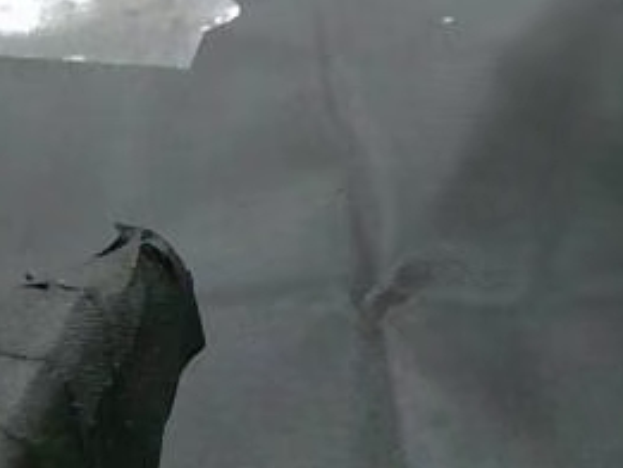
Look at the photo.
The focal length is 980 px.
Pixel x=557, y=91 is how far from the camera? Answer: ~229 mm
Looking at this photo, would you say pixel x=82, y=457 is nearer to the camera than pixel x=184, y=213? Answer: Yes
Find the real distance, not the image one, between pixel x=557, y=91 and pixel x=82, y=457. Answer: ~176 mm
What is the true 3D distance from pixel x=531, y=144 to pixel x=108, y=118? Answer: ~91 mm
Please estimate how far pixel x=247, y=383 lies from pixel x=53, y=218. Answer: ~52 mm
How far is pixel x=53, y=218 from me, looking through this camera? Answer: ~187 mm
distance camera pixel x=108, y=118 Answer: ~209 mm
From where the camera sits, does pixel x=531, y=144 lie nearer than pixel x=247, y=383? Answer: No
